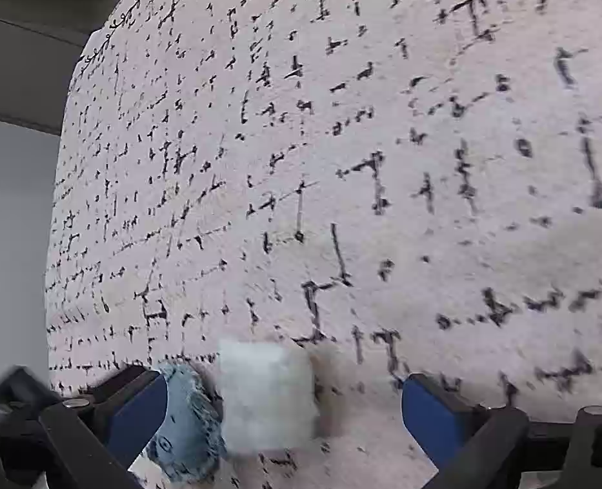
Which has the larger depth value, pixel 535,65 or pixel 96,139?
pixel 96,139
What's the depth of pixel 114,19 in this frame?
about 44.2 centimeters
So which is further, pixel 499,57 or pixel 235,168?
pixel 235,168
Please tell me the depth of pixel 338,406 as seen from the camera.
about 16.7 centimeters
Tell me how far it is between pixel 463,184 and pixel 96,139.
about 38.1 centimeters
